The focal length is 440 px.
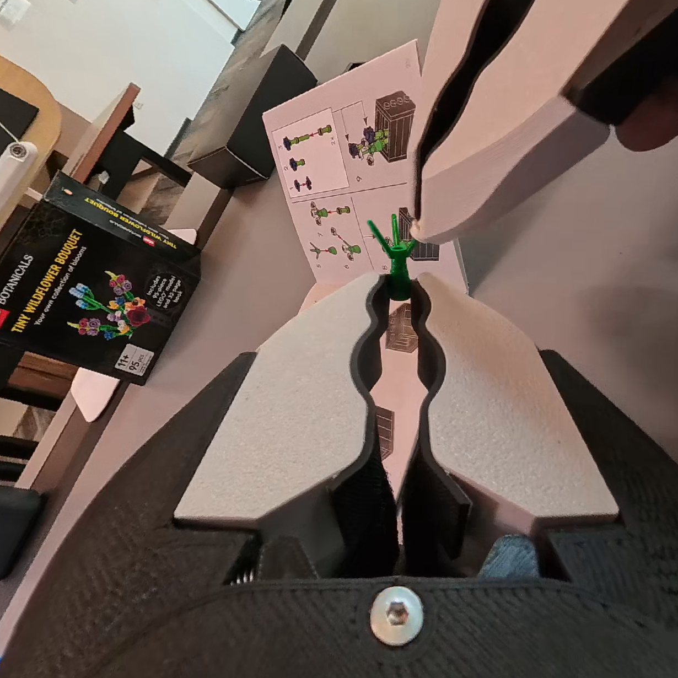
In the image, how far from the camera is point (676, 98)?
0.075 metres

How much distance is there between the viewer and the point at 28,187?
1.521ft

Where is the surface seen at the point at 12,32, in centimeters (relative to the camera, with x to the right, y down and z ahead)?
(-247.4, -242.1, 371.6)

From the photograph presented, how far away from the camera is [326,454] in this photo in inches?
2.96

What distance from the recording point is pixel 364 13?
0.427 metres

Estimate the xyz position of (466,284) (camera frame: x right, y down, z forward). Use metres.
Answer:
(0.059, -0.025, 0.190)

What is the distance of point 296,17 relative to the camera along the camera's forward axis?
610 millimetres

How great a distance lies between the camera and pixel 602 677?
0.044m

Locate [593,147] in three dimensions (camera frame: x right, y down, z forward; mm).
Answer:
(50, -37, 77)

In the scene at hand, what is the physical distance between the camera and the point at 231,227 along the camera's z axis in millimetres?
444

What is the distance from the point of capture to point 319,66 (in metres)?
0.458

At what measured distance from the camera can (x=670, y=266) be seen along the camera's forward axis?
0.431 ft

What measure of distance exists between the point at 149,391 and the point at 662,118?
0.423 metres
